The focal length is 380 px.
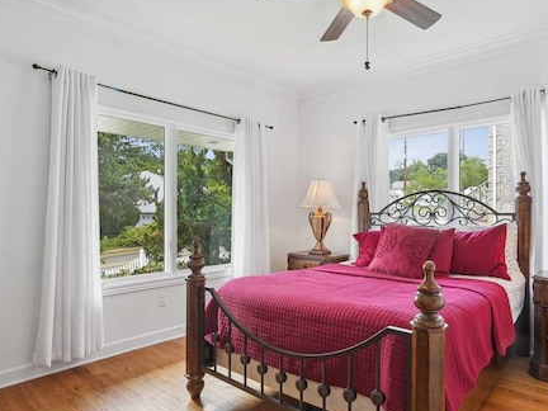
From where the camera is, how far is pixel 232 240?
427 cm

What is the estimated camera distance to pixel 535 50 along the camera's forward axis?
3.02m

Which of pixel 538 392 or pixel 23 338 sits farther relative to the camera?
pixel 23 338

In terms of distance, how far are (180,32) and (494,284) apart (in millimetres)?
3167

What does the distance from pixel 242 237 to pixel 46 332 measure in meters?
1.92

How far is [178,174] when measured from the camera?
394cm

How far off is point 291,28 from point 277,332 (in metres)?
2.45

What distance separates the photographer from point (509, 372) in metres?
2.62

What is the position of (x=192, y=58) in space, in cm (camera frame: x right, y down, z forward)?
(-77, -142, 382)

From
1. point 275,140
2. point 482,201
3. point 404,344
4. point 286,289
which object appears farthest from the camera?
point 275,140

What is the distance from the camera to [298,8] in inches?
112

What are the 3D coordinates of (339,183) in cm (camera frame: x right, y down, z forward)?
(80, -26, 451)

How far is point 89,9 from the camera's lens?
121 inches

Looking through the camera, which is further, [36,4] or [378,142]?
[378,142]

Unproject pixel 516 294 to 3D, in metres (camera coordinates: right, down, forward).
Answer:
(1.77, 0.65, 2.57)

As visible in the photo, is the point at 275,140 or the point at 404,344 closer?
the point at 404,344

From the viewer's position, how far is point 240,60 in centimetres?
393

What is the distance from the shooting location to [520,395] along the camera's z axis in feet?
7.45

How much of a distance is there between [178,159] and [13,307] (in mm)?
1816

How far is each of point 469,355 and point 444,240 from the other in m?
1.25

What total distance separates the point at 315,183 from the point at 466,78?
185 centimetres

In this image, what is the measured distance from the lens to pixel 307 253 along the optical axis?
4.27m

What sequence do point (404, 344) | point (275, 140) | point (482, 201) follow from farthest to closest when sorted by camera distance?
point (275, 140) → point (482, 201) → point (404, 344)
